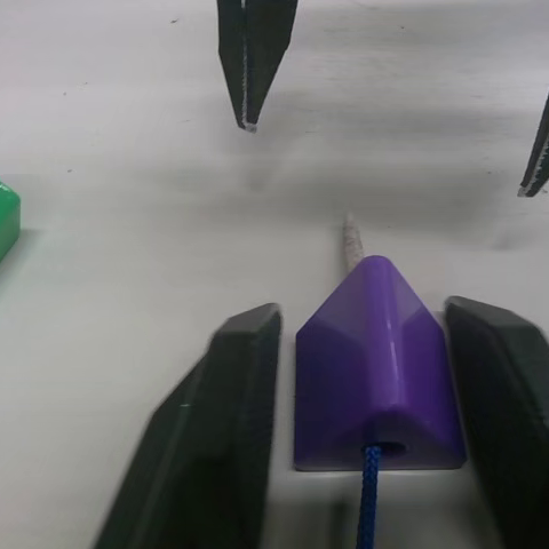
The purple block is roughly 2.9 cm across.
